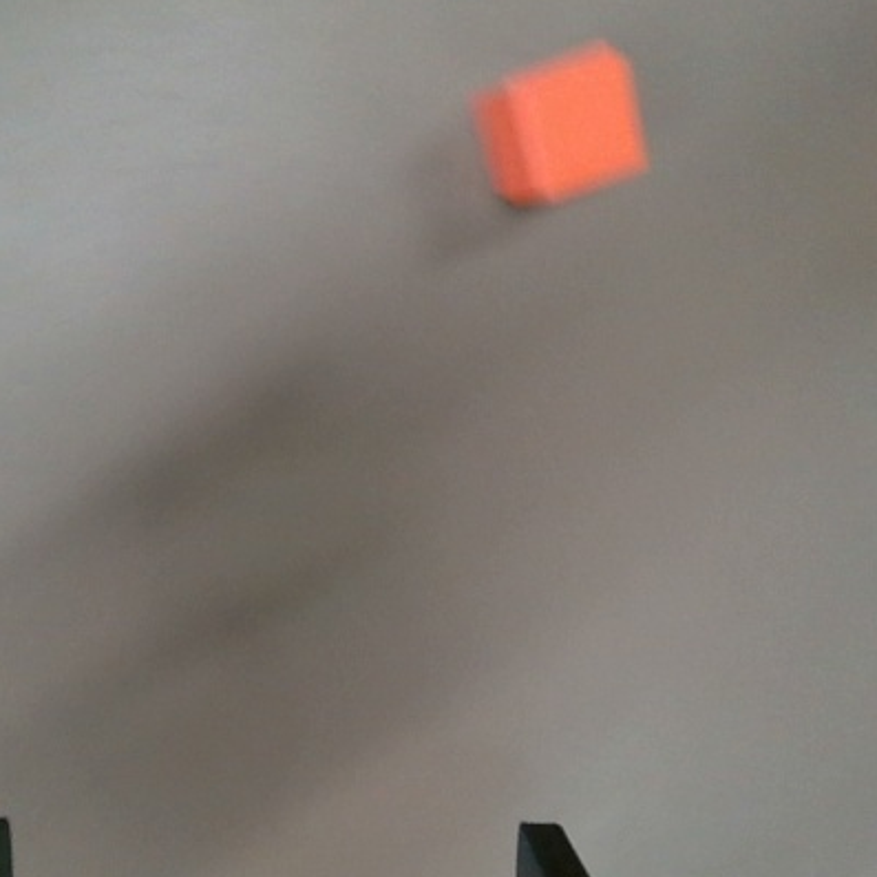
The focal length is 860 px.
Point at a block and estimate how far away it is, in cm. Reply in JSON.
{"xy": [559, 124], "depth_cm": 37.6}
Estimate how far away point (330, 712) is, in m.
0.50
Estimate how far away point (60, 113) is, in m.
0.37
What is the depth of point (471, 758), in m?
0.53
